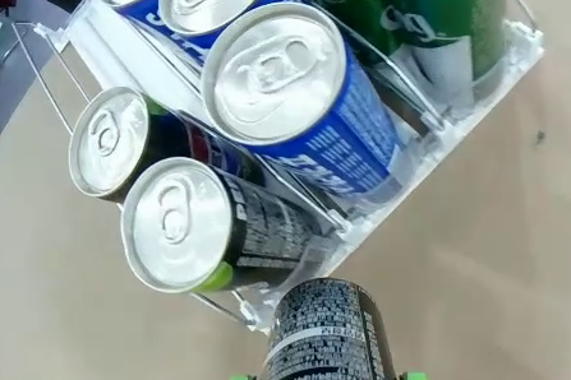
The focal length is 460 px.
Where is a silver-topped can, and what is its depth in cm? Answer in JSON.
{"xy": [202, 230], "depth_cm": 16.7}
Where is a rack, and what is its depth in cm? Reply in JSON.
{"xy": [142, 61], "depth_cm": 33.5}
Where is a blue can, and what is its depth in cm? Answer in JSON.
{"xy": [290, 93], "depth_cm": 14.1}
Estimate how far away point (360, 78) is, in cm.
15.2
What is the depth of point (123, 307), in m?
0.331
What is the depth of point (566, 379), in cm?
23.5
